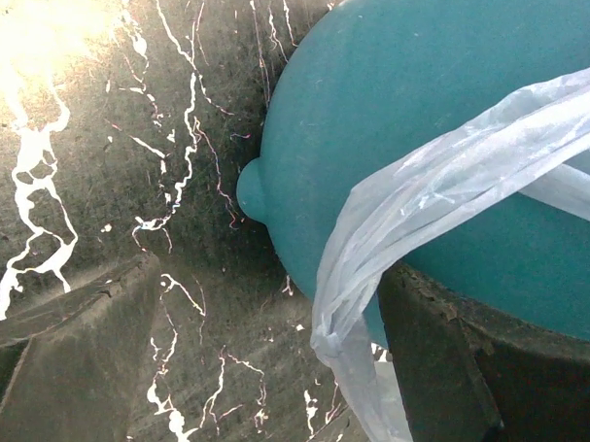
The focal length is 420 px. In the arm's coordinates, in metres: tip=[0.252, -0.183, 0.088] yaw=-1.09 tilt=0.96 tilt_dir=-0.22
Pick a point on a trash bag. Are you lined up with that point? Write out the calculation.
Trash bag: at (580, 143)
Going straight down, the gripper lands at: (267, 262)
Error right in the picture ≈ 0.020 m
Error up in the picture ≈ 0.043 m
Picture right, in the arm's axes = (cos(yaw), sin(yaw)) = (cos(-1.09), sin(-1.09)) = (0.462, -0.887)
Picture up, in the arm's axes = (-sin(yaw), cos(yaw)) = (0.887, 0.462)
Move = error right × picture right + error up × picture up = 0.020 × (0.462, -0.887) + 0.043 × (0.887, 0.462) = (0.047, 0.002) m
Target = tip + move = (0.252, -0.183) + (0.047, 0.002) = (0.299, -0.181) m
Length of the move = √(0.047² + 0.002²) = 0.047 m
Lined up (within 0.02 m)? 0.047 ≥ 0.02, so no
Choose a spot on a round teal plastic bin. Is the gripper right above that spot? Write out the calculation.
Round teal plastic bin: at (434, 43)
Going straight down, the gripper lands at: (267, 262)
Error right in the picture ≈ 0.035 m
Error up in the picture ≈ 0.073 m
Picture right, in the arm's axes = (cos(yaw), sin(yaw)) = (cos(-1.09), sin(-1.09)) = (0.462, -0.887)
Picture up, in the arm's axes = (-sin(yaw), cos(yaw)) = (0.887, 0.462)
Move = error right × picture right + error up × picture up = 0.035 × (0.462, -0.887) + 0.073 × (0.887, 0.462) = (0.081, 0.003) m
Target = tip + move = (0.252, -0.183) + (0.081, 0.003) = (0.333, -0.180) m
Length of the move = √(0.081² + 0.003²) = 0.081 m
Lined up (within 0.02 m)? 0.081 ≥ 0.02, so no
